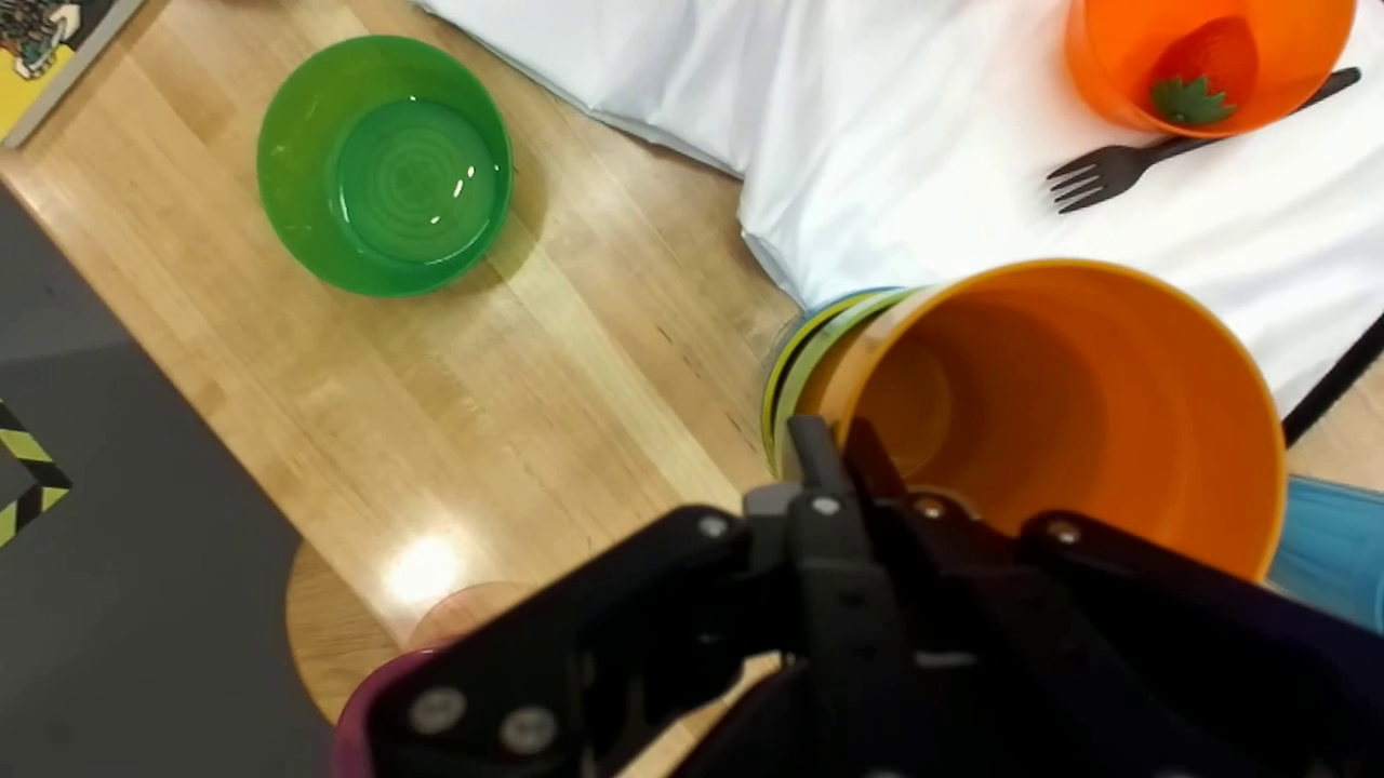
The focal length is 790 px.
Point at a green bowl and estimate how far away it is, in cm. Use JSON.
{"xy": [296, 178], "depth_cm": 39.1}
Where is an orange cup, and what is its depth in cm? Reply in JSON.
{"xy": [1092, 412], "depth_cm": 21.3}
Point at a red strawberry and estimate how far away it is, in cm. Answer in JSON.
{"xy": [1214, 66], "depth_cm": 35.7}
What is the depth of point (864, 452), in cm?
15.0
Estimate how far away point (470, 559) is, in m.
0.438
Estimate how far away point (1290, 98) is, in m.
0.357
